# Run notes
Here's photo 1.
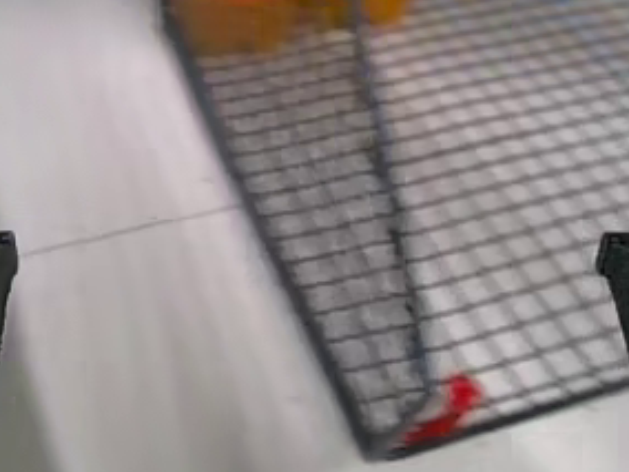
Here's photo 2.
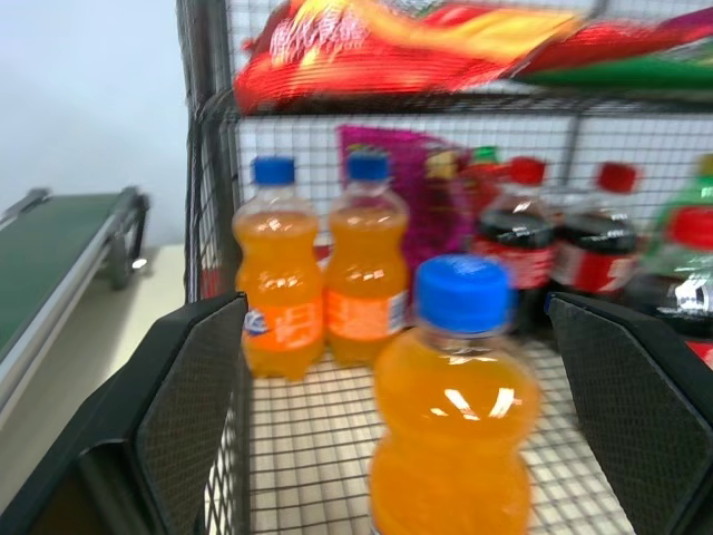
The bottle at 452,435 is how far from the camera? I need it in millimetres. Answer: ~130 millimeters.
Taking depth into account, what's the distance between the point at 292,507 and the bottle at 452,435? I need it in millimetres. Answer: ~166 millimeters.
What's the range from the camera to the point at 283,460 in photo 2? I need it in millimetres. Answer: ~282 millimeters.
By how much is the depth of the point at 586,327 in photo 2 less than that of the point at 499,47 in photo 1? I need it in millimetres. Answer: 346 millimeters.
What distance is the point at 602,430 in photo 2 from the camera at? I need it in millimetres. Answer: ~81 millimeters.
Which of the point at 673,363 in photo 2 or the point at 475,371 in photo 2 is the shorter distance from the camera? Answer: The point at 673,363 in photo 2.
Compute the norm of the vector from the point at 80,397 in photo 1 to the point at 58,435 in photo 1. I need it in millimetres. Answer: ~15 millimeters.
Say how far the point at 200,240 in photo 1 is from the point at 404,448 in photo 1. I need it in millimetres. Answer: ~113 millimeters.
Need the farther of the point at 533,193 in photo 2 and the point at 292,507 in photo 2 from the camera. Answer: The point at 533,193 in photo 2.
